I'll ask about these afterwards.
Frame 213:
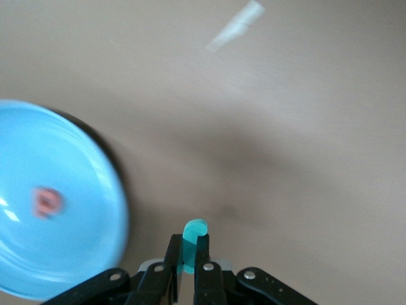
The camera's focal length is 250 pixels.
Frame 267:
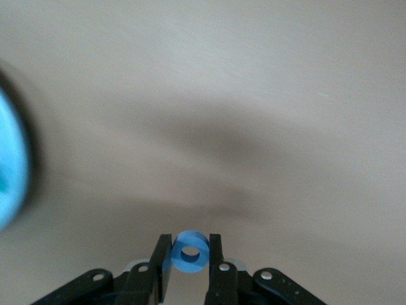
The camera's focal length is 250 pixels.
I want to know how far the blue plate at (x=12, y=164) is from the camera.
23.4 centimetres.
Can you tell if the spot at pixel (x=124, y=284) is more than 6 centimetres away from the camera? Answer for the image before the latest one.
Yep.
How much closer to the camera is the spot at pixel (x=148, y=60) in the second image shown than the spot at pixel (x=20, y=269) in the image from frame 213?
5.0 centimetres.
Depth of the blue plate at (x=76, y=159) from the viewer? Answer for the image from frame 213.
24.3 centimetres.
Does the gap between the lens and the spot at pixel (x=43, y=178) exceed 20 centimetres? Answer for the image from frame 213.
Yep.
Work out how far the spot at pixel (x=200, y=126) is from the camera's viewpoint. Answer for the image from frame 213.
22.8 centimetres.
